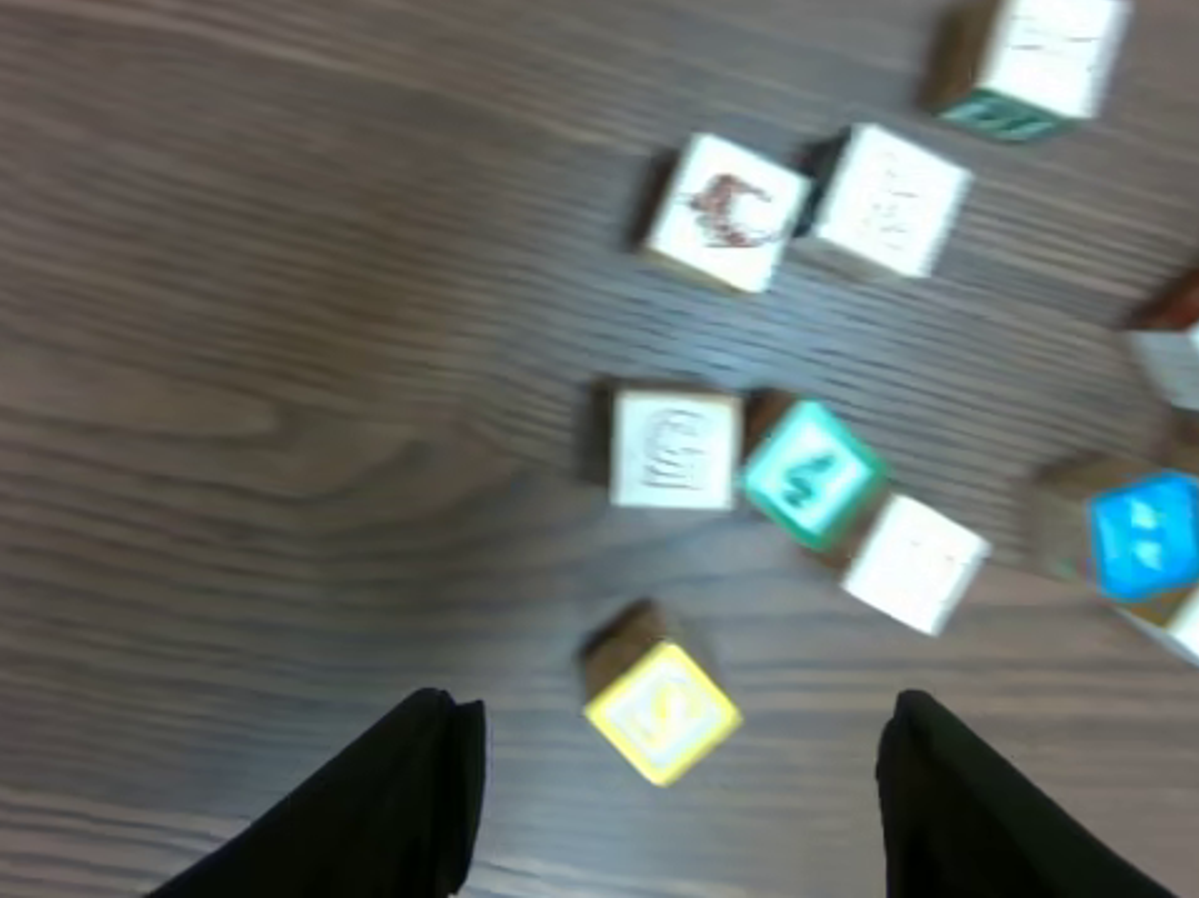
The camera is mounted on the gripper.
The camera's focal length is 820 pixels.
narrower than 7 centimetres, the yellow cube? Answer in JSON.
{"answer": true}
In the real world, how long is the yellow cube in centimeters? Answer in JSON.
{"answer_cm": 4.9}
